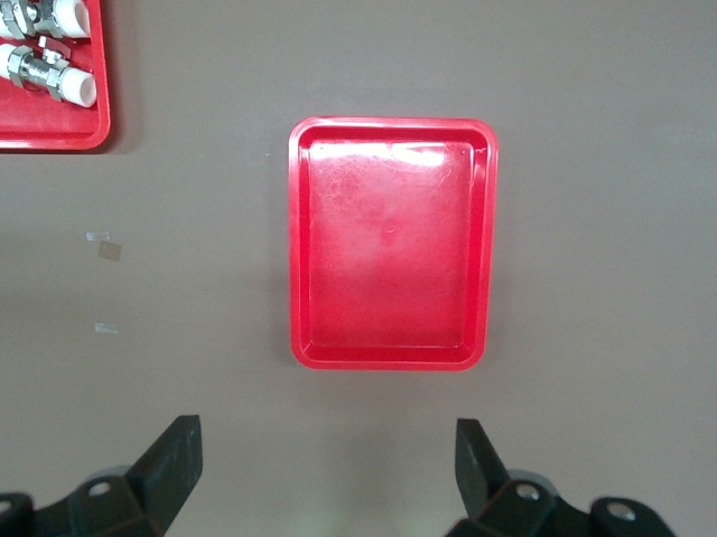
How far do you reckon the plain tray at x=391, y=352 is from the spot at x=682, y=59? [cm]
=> roughly 53.7 centimeters
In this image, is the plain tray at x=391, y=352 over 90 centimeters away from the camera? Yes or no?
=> no
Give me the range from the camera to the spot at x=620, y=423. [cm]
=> roughly 64.0 centimeters
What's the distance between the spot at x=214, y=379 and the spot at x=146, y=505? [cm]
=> roughly 54.4 centimeters
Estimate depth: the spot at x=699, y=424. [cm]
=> roughly 64.1 centimeters
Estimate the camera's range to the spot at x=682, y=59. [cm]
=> roughly 55.0 centimeters
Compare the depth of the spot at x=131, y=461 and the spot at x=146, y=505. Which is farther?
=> the spot at x=131, y=461
